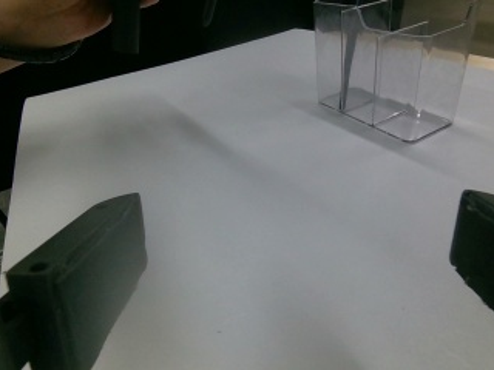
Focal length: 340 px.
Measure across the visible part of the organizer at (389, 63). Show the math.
Actual size ≈ 13.0 cm
Edge pixels: (317, 70), (463, 70)
Size in pixels = 463 - 317 = 146 px
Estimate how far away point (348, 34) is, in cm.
28.2
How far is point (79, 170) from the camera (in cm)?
31.4
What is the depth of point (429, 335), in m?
0.149
